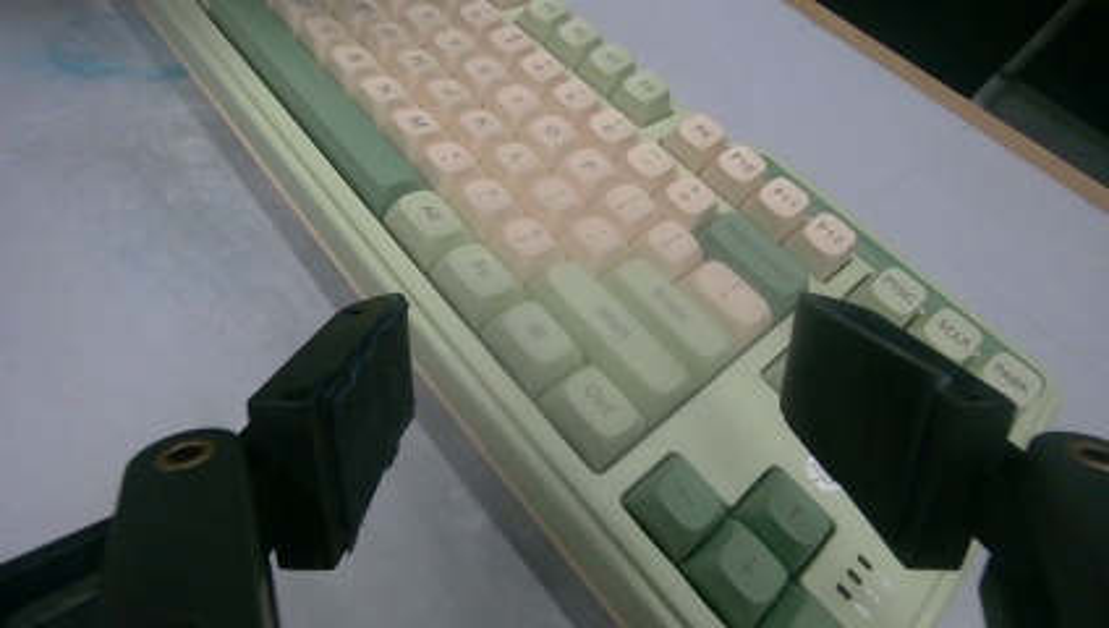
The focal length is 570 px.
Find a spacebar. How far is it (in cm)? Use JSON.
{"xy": [380, 174], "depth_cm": 16.5}
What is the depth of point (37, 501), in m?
0.12
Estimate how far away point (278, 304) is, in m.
0.16
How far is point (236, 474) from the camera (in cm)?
6.2
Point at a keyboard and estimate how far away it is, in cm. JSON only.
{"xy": [602, 242], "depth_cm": 16.7}
